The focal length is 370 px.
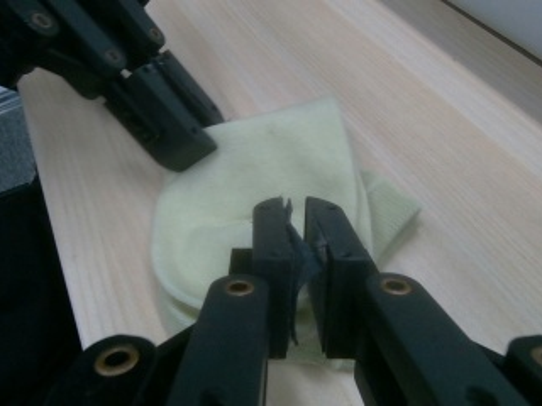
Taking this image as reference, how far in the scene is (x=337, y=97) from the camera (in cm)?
19.0

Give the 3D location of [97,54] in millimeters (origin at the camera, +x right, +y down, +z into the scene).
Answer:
(-57, -49, 119)

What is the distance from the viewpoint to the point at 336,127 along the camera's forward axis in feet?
0.46

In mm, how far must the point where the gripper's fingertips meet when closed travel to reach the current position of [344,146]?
40

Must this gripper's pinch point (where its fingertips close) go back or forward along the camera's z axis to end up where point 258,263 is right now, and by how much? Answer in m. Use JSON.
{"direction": "back", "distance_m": 0.044}

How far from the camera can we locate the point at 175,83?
0.473 ft

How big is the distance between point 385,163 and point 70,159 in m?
0.15

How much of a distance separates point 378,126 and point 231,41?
0.10 meters

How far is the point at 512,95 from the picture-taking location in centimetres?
18.5

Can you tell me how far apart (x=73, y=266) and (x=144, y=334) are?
0.150 ft

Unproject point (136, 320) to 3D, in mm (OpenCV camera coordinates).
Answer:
(-50, 43, 134)

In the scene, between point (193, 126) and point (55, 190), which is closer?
point (193, 126)

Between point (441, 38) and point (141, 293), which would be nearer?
point (141, 293)

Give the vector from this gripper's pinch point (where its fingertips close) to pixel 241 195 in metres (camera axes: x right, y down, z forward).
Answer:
(-0.016, -0.009, 0.023)

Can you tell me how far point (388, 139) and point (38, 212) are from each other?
235 mm

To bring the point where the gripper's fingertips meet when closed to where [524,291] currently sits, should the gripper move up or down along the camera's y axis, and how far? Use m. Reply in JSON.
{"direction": "down", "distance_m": 0.025}

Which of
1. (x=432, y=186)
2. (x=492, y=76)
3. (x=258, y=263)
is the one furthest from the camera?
(x=492, y=76)

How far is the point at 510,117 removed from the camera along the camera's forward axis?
17.7 centimetres

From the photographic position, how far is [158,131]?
138mm

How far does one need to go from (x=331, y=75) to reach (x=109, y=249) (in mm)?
141

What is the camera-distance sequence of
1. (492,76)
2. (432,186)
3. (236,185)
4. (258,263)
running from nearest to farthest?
(258,263), (236,185), (432,186), (492,76)

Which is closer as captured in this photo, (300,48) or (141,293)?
(141,293)

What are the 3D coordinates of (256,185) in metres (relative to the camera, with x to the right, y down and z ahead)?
(-0.005, -0.007, 0.136)

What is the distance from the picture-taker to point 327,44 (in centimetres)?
21.2

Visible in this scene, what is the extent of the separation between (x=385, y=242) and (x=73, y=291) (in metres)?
0.12

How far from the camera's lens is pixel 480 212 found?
0.15 m

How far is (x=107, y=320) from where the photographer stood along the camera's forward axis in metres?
0.13
